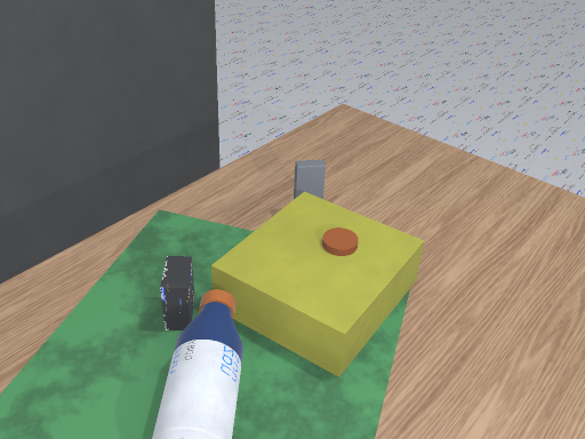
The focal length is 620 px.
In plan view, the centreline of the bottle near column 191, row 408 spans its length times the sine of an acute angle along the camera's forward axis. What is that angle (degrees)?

88

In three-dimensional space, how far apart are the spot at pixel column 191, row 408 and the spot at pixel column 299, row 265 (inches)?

7

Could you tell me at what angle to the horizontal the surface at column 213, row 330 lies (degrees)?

10

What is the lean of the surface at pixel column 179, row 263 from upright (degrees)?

90

